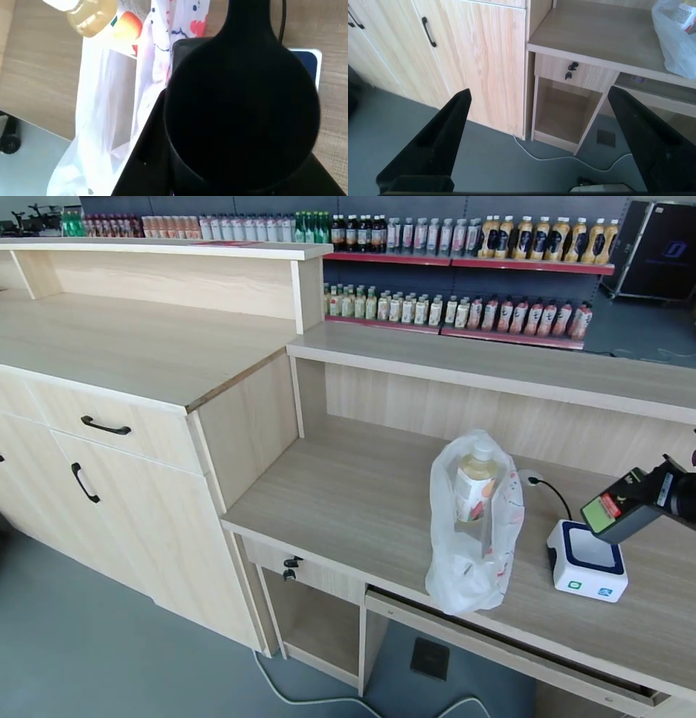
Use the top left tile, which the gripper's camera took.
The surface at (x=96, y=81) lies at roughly 346mm from the camera.
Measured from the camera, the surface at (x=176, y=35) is 299mm away.
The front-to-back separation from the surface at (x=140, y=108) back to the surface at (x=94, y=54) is 50mm.
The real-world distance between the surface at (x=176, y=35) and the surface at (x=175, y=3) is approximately 41mm.
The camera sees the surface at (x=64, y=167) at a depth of 296mm.
